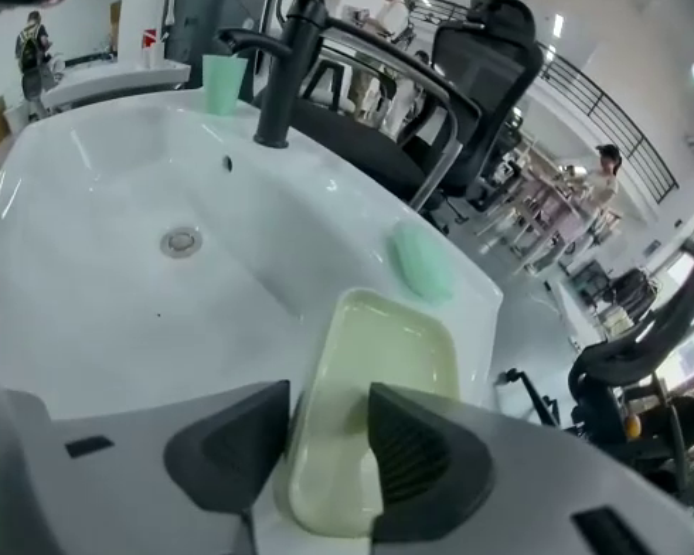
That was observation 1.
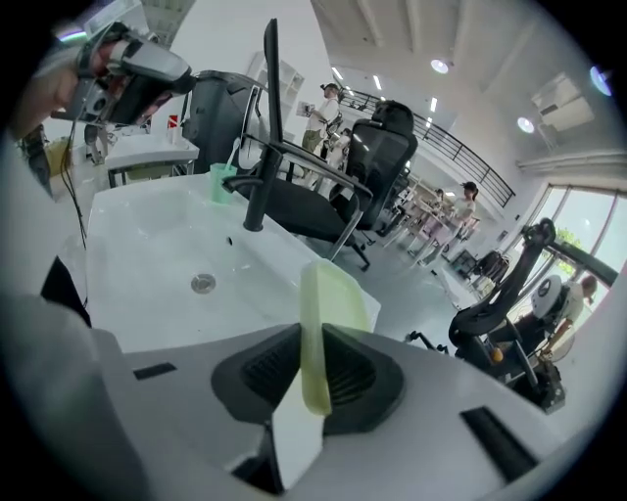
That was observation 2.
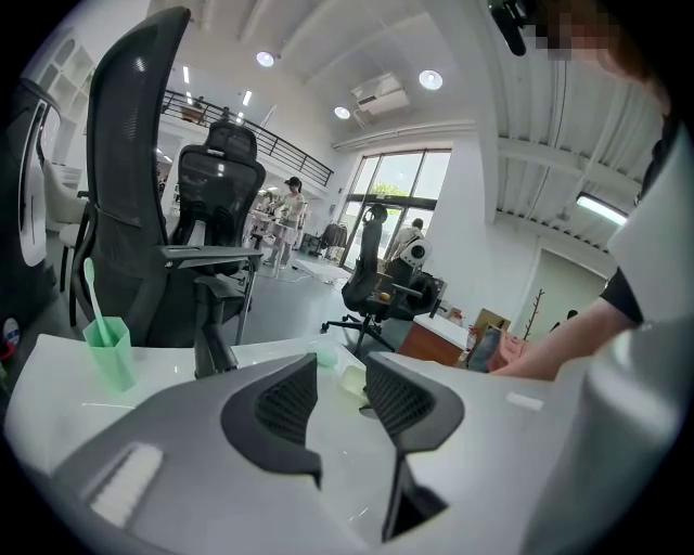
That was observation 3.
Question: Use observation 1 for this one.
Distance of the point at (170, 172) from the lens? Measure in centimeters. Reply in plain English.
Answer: 28.2 cm or so.

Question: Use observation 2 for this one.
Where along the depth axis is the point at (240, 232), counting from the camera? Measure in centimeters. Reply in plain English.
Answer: About 31.0 cm from the camera.

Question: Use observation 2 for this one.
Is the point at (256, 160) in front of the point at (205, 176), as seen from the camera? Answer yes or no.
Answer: No.

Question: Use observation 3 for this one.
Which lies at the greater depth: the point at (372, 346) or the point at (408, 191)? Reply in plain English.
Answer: The farther one is the point at (408, 191).

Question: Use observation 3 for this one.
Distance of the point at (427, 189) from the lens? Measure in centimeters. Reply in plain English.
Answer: The camera is 390.4 cm from the point at (427, 189).

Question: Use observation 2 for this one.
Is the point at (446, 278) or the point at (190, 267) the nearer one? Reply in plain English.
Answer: I'd say the point at (190, 267).

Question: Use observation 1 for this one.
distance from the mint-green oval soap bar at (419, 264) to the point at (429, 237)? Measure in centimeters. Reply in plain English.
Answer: Estimated: 4.7 cm.

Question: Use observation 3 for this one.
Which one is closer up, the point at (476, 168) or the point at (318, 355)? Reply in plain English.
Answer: The point at (318, 355) sits closer.

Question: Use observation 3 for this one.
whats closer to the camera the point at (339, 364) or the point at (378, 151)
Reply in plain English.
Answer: The point at (339, 364), by the look of it.

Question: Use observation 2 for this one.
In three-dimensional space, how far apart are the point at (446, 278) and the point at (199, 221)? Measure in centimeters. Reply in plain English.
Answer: 368.3 cm or so.

